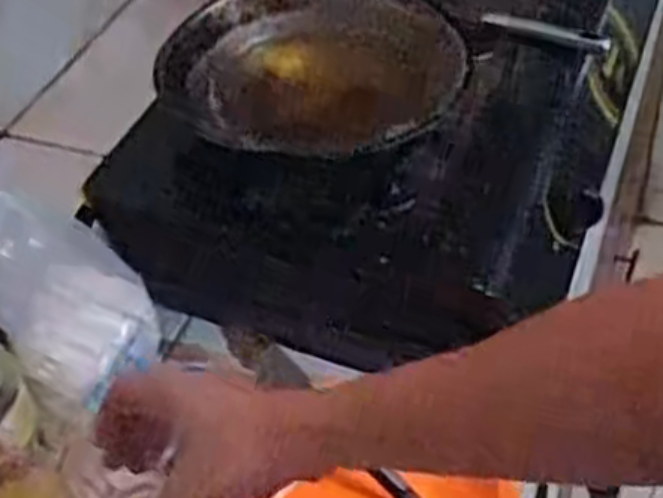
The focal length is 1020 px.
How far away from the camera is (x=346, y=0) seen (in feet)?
2.760

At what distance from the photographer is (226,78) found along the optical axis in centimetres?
79.7

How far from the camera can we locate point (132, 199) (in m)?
0.773

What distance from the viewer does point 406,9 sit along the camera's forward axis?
0.844m

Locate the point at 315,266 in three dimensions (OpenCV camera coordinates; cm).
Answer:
(-1.2, 1.3, 73.5)

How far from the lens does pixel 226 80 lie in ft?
2.608

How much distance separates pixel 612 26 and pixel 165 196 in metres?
0.472

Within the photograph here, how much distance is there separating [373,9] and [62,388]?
38.9cm

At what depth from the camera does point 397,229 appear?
0.729 m

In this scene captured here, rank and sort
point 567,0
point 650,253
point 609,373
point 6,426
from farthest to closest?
1. point 650,253
2. point 567,0
3. point 6,426
4. point 609,373

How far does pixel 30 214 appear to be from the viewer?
68.6cm

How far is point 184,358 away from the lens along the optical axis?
0.809 m

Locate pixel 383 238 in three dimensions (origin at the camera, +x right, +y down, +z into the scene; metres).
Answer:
(0.037, -0.007, 0.717)

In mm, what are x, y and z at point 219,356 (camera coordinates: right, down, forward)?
(-86, 83, 800)

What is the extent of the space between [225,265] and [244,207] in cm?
4.9

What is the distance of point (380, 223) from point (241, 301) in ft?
0.406

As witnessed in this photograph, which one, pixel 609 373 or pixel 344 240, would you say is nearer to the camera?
pixel 609 373

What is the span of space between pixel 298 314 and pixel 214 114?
16.1 cm

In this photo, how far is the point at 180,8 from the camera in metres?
1.163

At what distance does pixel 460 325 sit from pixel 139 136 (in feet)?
0.894

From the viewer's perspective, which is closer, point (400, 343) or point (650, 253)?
point (400, 343)

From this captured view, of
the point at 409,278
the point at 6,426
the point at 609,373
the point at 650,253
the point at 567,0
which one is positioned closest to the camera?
the point at 609,373
